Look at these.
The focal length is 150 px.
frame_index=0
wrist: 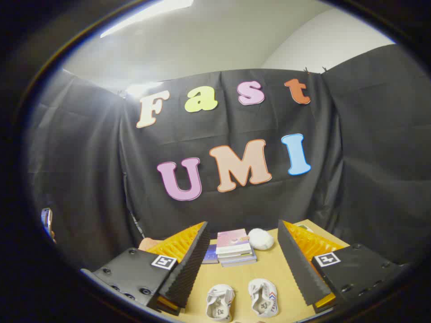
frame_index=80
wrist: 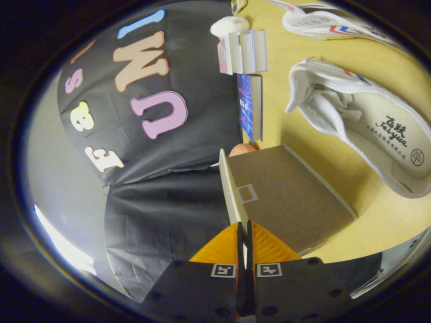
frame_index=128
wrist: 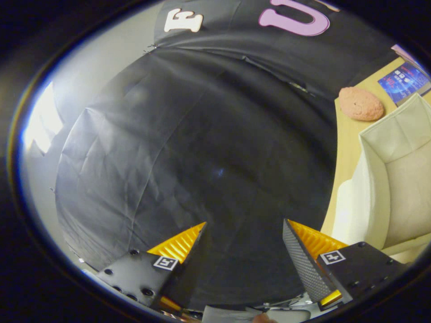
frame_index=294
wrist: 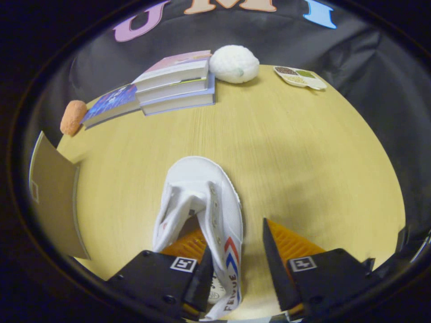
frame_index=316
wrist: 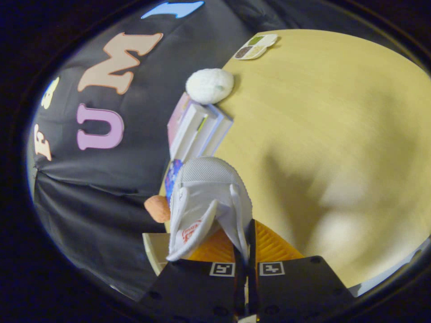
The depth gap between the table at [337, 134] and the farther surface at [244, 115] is 17.7 centimetres.
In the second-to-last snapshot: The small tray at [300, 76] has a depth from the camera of 34.4 centimetres.
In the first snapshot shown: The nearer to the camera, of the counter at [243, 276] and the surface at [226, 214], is the counter at [243, 276].
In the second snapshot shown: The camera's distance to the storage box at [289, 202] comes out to 18.7 centimetres.
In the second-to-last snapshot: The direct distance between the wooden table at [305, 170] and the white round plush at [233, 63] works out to 30.4 centimetres.
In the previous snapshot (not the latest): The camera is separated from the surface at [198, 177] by 16.0 centimetres.
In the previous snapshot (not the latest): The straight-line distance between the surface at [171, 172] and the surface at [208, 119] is 15.3 centimetres.
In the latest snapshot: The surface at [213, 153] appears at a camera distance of 40.1 centimetres.
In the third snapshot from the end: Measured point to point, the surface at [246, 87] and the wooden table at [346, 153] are 54.2 centimetres apart.
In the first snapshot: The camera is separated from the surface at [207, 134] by 95.3 centimetres.
